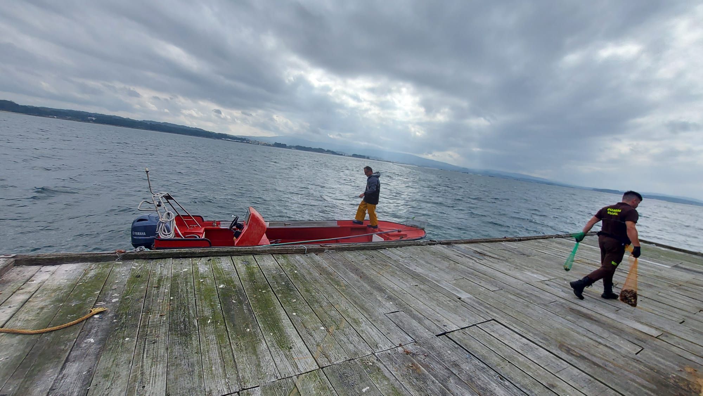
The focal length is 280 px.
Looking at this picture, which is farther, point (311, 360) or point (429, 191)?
point (429, 191)

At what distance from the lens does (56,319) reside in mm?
2549

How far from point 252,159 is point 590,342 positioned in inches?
2532

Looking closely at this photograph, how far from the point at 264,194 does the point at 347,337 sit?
20.8m

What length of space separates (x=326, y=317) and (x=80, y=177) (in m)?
25.3

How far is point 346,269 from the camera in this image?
14.4 feet

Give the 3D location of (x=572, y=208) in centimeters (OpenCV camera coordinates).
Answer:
(3669, 172, 4625)

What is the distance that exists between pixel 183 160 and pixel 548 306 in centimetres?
4582

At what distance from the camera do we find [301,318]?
9.76 ft

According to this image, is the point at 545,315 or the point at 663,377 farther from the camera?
the point at 545,315

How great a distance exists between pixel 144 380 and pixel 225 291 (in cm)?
129

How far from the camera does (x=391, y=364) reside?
2.49 meters

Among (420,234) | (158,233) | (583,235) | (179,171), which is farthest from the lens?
(179,171)

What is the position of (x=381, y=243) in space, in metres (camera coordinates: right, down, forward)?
(0.62, 0.92, 5.65)

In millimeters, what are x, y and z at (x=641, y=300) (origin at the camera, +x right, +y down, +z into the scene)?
(4740, 1682, 4562)

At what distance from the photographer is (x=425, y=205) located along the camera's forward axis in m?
26.1

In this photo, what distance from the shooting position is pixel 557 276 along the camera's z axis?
5188 mm

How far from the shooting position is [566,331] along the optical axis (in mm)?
3363

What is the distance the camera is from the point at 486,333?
314cm

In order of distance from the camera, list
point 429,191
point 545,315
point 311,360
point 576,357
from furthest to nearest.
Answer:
point 429,191 → point 545,315 → point 576,357 → point 311,360

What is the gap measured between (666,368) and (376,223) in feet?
21.2

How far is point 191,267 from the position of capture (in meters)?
3.80

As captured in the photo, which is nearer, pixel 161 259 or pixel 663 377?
pixel 663 377
